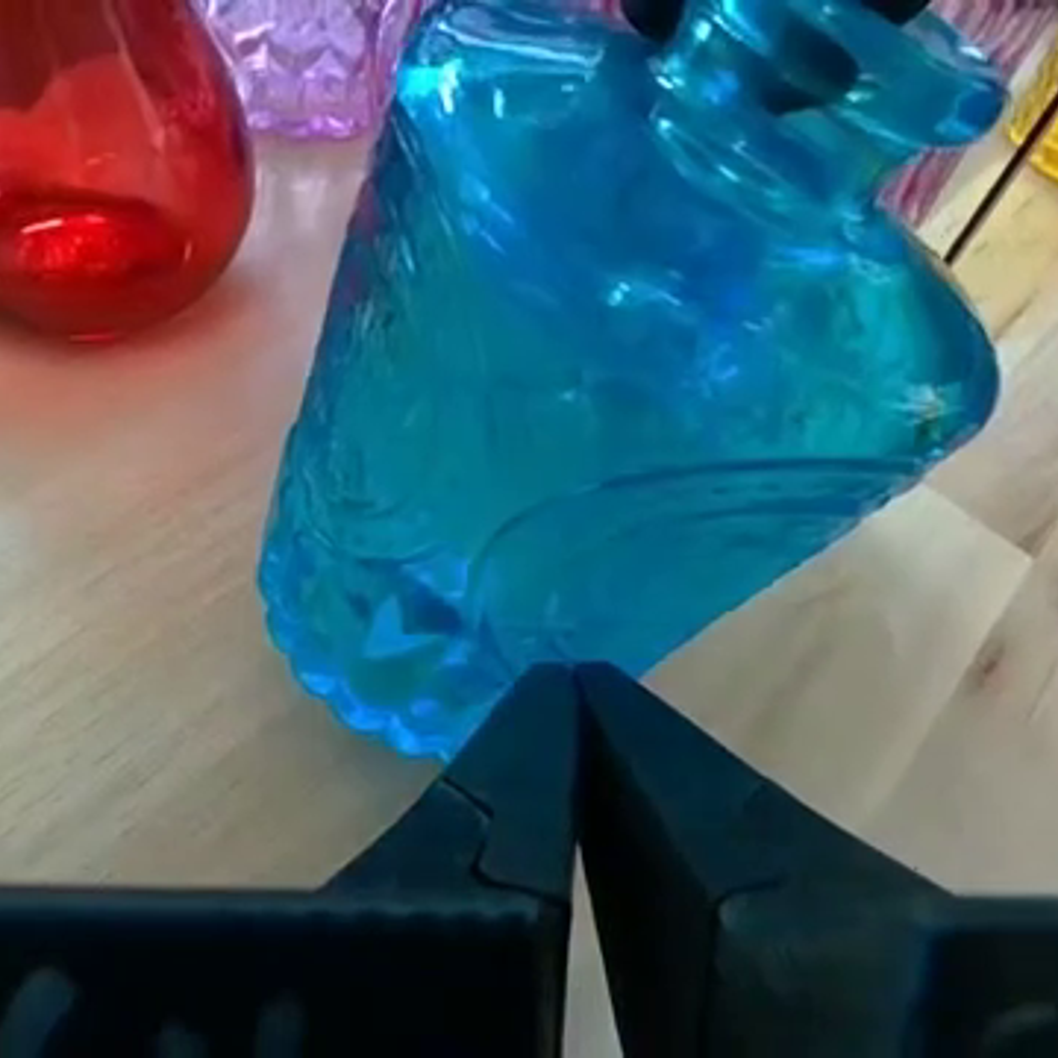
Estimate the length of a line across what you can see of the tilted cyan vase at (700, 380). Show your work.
Physical size: about 6.9 cm
Endpoints: (312, 369), (997, 389)
Size in the image = sqrt((997 - 312)^2 + (389 - 369)^2) = 685 px
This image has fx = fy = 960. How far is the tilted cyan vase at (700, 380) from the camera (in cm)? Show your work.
Distance from the camera = focal length * physical size / size in the image = 960 * 6.9 / 685 = 9.7 cm
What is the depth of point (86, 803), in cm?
12.7
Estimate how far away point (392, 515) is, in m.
0.106
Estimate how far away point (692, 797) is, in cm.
7.1
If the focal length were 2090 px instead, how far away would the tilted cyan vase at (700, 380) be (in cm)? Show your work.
Distance from the camera = focal length * physical size / size in the image = 2090 * 6.9 / 685 = 21.1 cm
